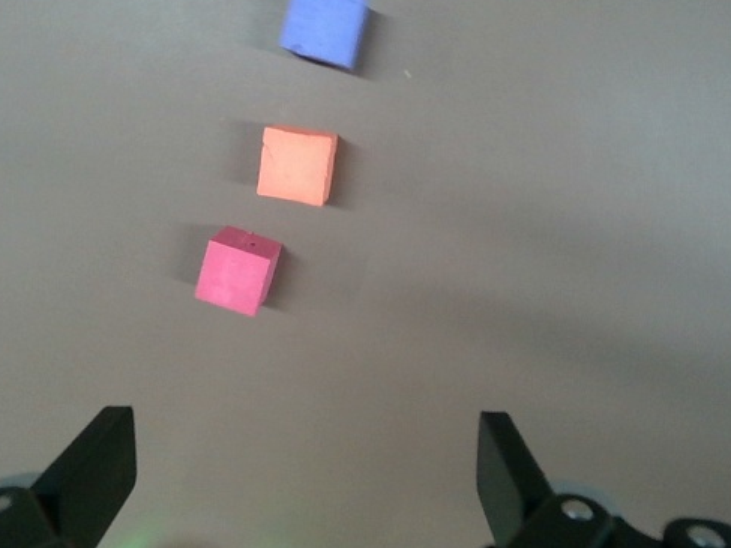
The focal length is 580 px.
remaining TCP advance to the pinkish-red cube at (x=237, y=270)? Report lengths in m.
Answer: Roughly 0.373 m
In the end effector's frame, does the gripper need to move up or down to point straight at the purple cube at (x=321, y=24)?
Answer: Up
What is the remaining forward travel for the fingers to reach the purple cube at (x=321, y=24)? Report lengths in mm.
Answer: Roughly 342 mm
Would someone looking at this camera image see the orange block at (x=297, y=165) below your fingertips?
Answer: No
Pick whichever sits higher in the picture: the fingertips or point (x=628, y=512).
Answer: The fingertips
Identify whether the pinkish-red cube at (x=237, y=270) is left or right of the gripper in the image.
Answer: Left
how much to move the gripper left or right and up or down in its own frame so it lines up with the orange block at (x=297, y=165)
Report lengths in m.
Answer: Left by 0.031 m, up by 0.082 m
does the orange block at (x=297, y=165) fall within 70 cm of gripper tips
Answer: Yes
